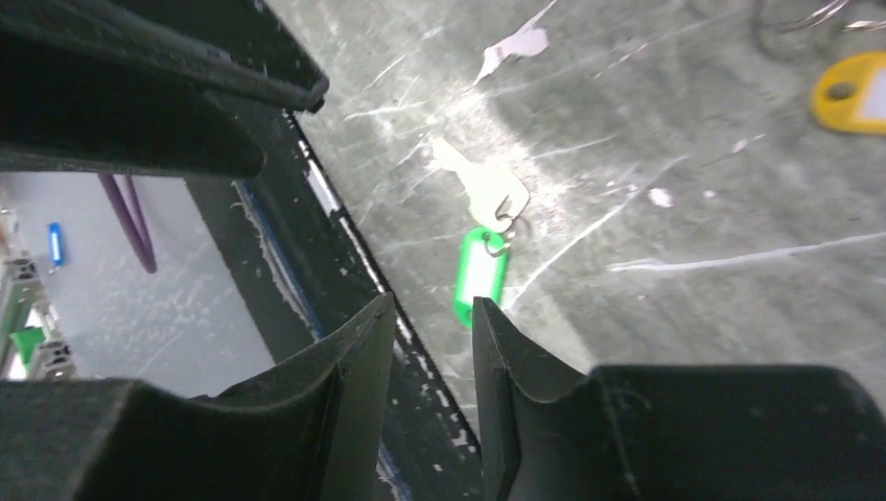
A person facing toward the camera: which side of the yellow tag at (x=850, y=88) is the green tag at (x=481, y=268) on for them, left or right?
1: right
2: left
1
If this photo were rotated a full 360 degrees, would the green tag at (x=481, y=268) end up to the left or right of the yellow tag at (x=850, y=88)?
1: right
2: left
2
For a time-of-flight sensor at the lens, would the yellow tag at (x=850, y=88) or the green tag at (x=481, y=268) return its echo later? Select the green tag at (x=481, y=268) or the yellow tag at (x=850, y=88).
1: the green tag
2: the yellow tag
1
If the photo is revealed on screen with an upward wipe, which of the yellow tag at (x=850, y=88) or the green tag at (x=481, y=268) shows up first?
1: the green tag
2: the yellow tag
1
